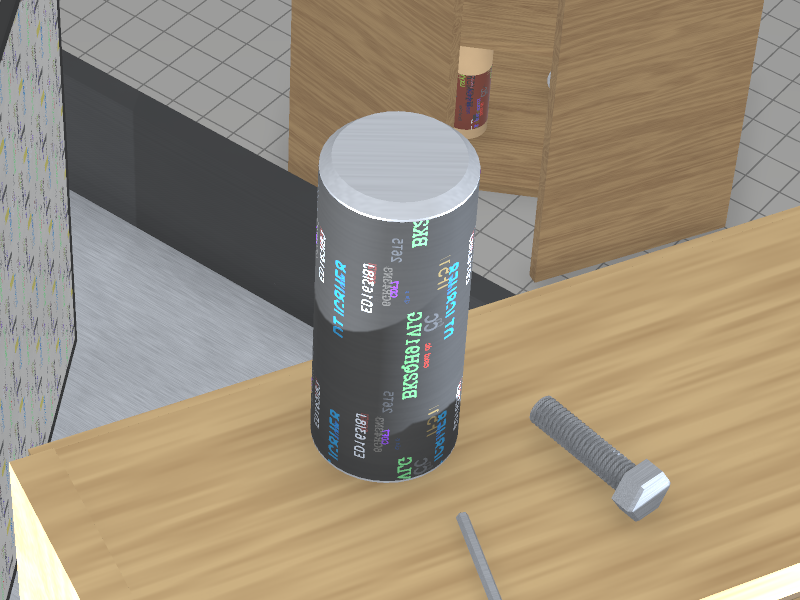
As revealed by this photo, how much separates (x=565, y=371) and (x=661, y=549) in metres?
0.090

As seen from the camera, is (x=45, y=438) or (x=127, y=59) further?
(x=127, y=59)

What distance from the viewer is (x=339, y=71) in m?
3.148

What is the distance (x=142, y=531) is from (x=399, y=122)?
0.171 metres

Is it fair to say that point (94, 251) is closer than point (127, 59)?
Yes

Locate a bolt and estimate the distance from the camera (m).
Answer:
[603,459], 0.974 m

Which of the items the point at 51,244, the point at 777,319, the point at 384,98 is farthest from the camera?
the point at 384,98

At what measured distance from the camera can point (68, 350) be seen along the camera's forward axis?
5.811 feet

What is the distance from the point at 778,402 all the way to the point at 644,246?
88.52 inches

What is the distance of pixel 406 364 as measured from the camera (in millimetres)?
933

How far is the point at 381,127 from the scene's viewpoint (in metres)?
0.912

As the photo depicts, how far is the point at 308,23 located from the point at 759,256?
2112 millimetres

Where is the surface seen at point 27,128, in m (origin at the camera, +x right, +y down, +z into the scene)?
(-0.209, -0.096, 1.548)

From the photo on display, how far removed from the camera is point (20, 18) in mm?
1494

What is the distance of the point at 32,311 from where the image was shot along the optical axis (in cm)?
162.4

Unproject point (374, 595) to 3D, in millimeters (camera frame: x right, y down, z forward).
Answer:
(-9, 101, 942)

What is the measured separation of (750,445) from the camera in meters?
1.000

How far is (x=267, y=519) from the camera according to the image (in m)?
0.965
